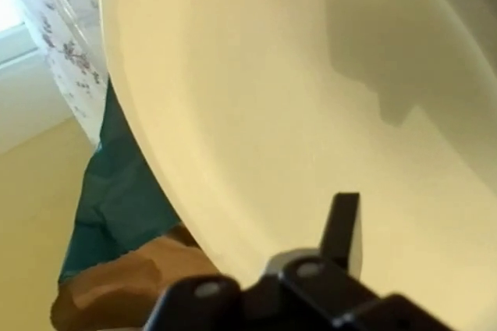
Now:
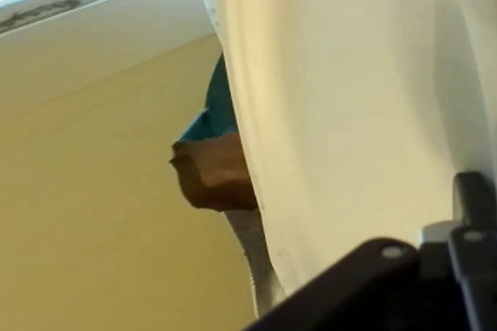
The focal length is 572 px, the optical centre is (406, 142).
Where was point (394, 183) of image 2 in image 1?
hidden
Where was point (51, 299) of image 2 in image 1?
out of view
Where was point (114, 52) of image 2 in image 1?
out of view
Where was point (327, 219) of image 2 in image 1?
out of view
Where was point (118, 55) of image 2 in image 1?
out of view
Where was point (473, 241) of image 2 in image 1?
on the gripper
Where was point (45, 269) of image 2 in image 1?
out of view
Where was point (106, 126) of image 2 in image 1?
out of view
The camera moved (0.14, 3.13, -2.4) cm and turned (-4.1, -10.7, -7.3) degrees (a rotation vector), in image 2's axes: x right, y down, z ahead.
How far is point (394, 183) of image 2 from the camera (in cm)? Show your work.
In image 1: hidden, so can't triangulate
Depth by eye ≈ 23.4 cm
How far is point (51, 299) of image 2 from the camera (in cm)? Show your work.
In image 1: out of view, so can't triangulate
Depth by eye ≈ 97.5 cm
